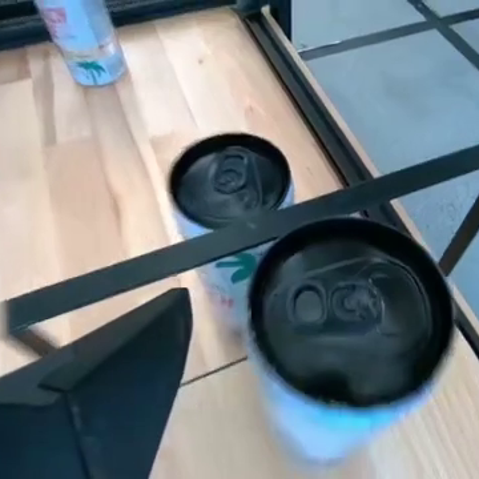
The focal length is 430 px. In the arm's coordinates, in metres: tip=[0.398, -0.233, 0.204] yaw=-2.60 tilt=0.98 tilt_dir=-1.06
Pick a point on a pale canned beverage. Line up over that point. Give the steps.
Pale canned beverage: pixel (350, 301)
Spot straight below the gripper: (343, 316)
Offset right in the picture ~ 0.002 m
Offset up in the picture ~ 0.005 m
Picture right, in the arm's axes = (cos(yaw), sin(yaw)) = (cos(-2.60), sin(-2.60)) = (-0.857, -0.516)
Picture up, in the arm's axes = (-sin(yaw), cos(yaw)) = (0.516, -0.857)
Move = offset right * picture right + offset up * picture up = 0.002 * (-0.857, -0.516) + 0.005 * (0.516, -0.857) = (0.001, -0.005) m
New position = tip + move = (0.398, -0.233) + (0.001, -0.005) = (0.399, -0.238) m
Length of the move = sqrt(0.001**2 + (-0.005)**2) = 0.005 m
Lined up to begin with (within 0.02 m)? 0.005 < 0.02, so yes
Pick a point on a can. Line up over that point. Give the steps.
Can: pixel (79, 21)
Spot straight below the gripper: (343, 316)
Offset right in the picture ~ -0.209 m
Offset up in the picture ~ 0.339 m
Picture right, in the arm's axes = (cos(yaw), sin(yaw)) = (cos(-2.60), sin(-2.60)) = (-0.857, -0.516)
Picture up, in the arm's axes = (-sin(yaw), cos(yaw)) = (0.516, -0.857)
Move = offset right * picture right + offset up * picture up = -0.209 * (-0.857, -0.516) + 0.339 * (0.516, -0.857) = (0.354, -0.183) m
New position = tip + move = (0.398, -0.233) + (0.354, -0.183) = (0.752, -0.416) m
Length of the move = sqrt(0.354**2 + (-0.183)**2) = 0.399 m
Lined up to begin with (within 0.02 m)? 0.399 >= 0.02, so no
